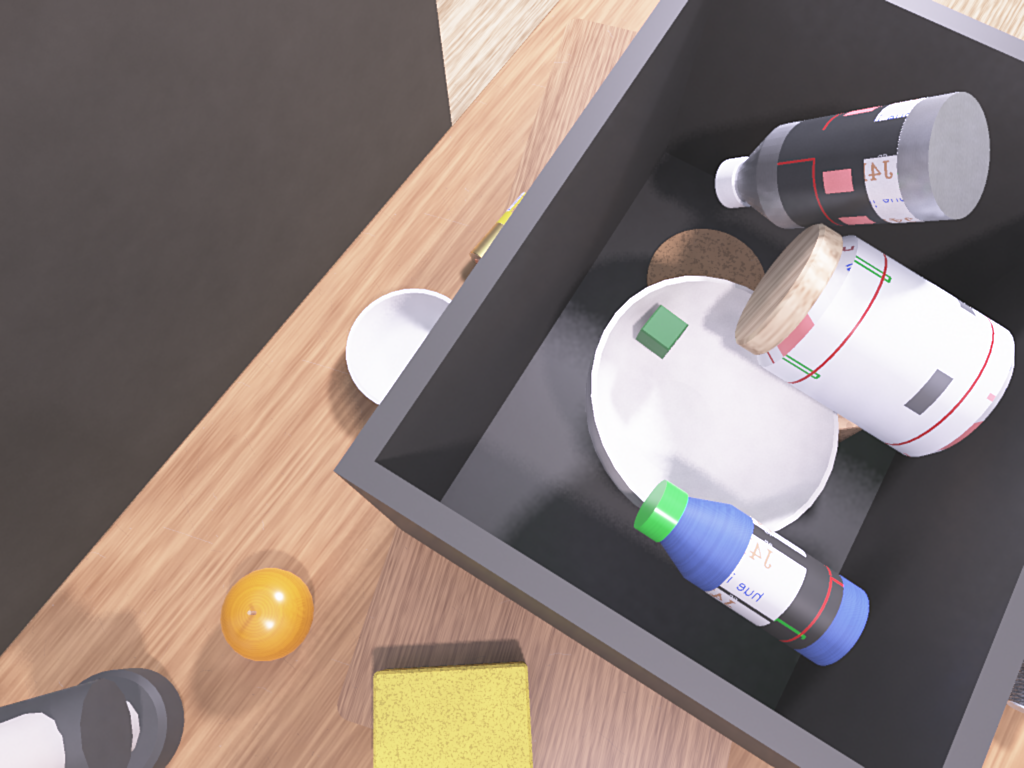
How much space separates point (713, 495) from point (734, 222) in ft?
0.853

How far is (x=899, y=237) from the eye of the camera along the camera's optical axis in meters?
0.589

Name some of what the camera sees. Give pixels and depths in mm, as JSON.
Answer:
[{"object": "jar", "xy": [876, 342], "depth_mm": 391}, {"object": "bowl", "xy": [705, 410], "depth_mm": 513}]

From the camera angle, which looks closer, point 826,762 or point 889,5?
point 826,762

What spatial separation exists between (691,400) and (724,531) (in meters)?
0.150

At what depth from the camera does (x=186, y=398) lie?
1105 mm

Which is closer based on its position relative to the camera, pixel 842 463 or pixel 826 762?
pixel 826 762

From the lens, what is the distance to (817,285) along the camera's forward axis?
39.3 cm

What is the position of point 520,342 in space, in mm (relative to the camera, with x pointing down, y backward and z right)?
(-28, -521, 6)

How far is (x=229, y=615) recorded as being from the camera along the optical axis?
49.5 centimetres

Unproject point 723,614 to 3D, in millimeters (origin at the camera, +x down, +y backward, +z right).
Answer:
(163, -539, 150)

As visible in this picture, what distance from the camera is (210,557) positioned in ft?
1.827

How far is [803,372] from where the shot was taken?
41.3 centimetres

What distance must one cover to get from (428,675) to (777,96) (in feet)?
1.517

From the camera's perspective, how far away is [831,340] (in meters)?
0.395

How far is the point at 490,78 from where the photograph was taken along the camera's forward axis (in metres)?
1.462

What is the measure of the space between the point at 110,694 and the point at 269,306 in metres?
0.780

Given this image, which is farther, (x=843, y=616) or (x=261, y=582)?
(x=261, y=582)
